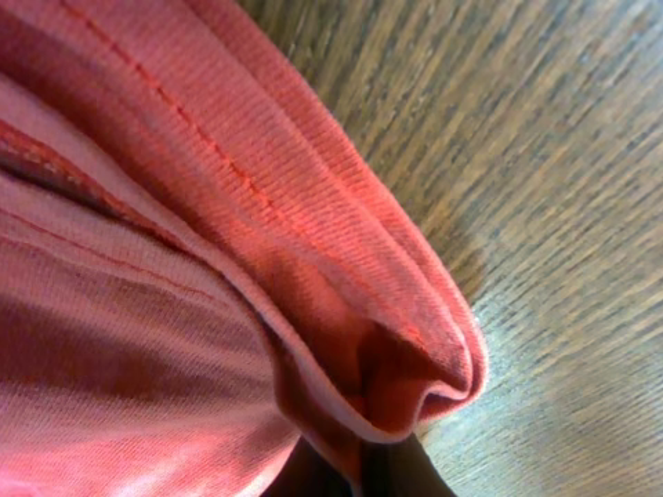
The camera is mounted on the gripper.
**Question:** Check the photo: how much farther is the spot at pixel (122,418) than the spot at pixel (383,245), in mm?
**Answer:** 28

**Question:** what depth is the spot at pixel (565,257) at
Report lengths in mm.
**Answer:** 62

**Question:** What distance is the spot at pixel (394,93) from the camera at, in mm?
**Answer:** 50

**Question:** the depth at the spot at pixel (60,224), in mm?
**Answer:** 66

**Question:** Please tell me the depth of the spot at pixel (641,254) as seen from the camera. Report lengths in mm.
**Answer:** 60

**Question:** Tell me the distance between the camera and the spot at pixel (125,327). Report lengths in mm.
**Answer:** 78

